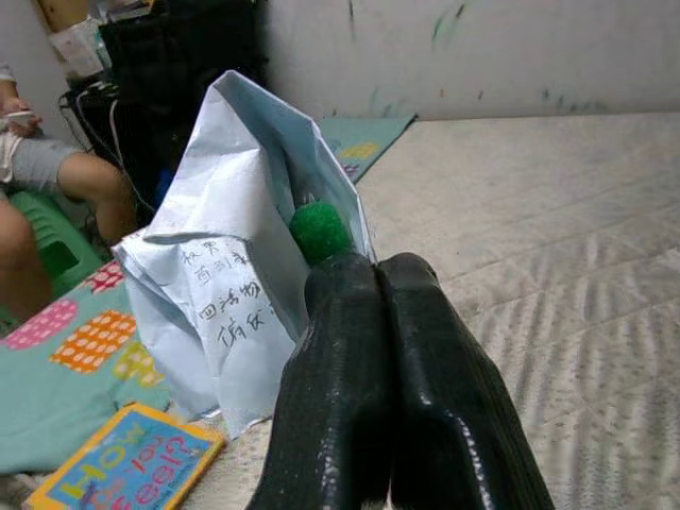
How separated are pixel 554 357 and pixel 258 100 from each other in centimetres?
54.9

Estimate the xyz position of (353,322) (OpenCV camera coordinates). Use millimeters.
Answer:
(3, 11, 68)

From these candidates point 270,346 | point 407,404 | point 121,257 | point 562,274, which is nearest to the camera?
point 407,404

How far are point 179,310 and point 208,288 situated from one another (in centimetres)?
2.6

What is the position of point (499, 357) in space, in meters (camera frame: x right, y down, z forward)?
(0.213, 0.137, 0.566)

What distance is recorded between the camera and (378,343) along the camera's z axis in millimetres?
65

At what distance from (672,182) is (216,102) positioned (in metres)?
0.972

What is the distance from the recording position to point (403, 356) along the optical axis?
0.065 meters

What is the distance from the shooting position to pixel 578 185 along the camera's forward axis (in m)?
0.876

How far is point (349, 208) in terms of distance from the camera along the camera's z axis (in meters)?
0.124

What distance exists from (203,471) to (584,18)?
1.269 meters

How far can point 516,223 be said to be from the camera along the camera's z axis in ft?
2.652

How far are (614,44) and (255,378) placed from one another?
131.4 cm

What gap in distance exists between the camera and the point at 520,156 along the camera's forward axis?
1.031 meters

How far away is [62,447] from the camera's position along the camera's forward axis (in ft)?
1.926

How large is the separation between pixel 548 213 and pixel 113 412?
2.648 feet

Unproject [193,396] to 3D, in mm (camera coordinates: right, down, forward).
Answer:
(-40, 41, 123)

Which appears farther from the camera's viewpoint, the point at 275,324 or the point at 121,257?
the point at 121,257

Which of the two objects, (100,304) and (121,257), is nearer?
(121,257)

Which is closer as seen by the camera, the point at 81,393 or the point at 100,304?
the point at 81,393

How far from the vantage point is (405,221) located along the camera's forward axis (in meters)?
0.899

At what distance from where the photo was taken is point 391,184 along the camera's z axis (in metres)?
1.051

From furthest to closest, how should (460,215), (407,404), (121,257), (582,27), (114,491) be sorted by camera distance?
1. (582,27)
2. (460,215)
3. (114,491)
4. (121,257)
5. (407,404)
